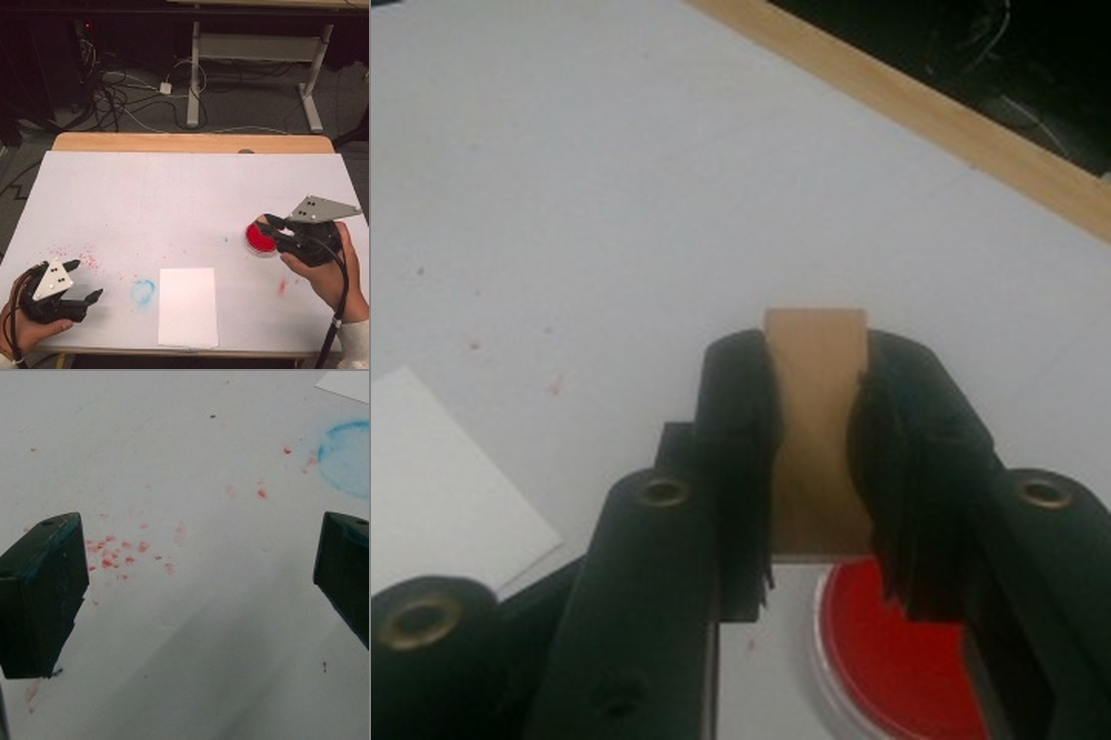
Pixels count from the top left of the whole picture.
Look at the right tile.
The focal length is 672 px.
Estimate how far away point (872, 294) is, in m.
0.339
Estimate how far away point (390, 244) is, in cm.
32.7
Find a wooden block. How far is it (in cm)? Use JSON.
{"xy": [816, 423], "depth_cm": 10.0}
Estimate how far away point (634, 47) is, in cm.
48.1
